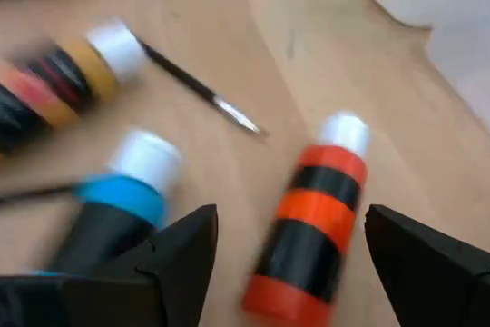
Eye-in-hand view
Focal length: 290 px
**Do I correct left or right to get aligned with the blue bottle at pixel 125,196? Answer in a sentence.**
Relative to the end effector, the blue bottle at pixel 125,196 falls on the left.

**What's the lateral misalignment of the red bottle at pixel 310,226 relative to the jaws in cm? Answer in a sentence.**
Measured sideways from the fingers, the position of the red bottle at pixel 310,226 is 0.8cm to the right.

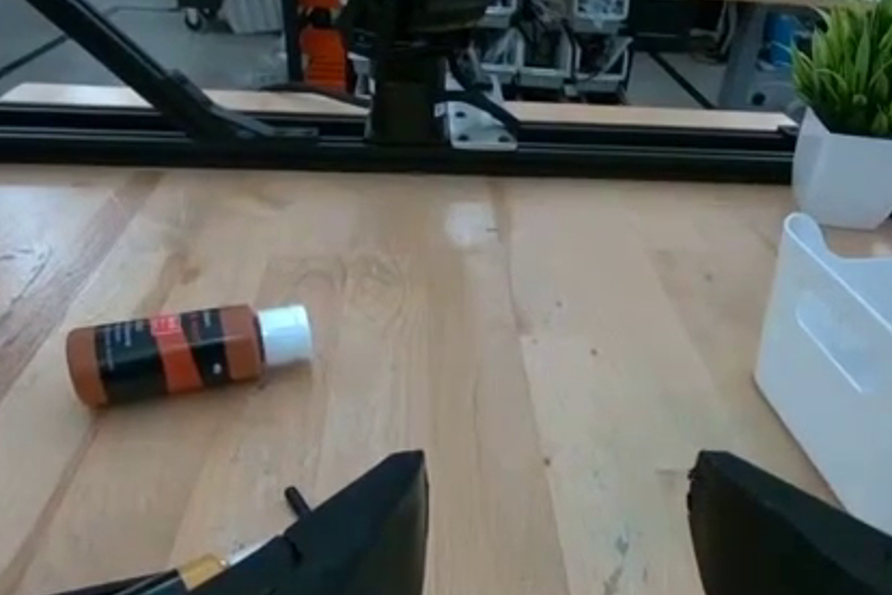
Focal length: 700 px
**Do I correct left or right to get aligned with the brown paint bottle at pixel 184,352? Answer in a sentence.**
Relative to the end effector, the brown paint bottle at pixel 184,352 falls on the left.

